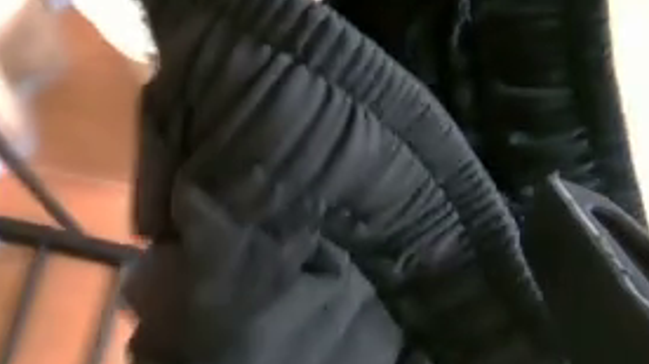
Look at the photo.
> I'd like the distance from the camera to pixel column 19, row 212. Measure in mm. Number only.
1376
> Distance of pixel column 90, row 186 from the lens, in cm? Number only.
139.4
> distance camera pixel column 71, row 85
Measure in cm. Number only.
149.1
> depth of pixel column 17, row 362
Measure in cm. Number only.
126.0
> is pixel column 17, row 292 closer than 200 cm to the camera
yep
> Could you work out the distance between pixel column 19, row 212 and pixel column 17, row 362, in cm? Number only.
28.8
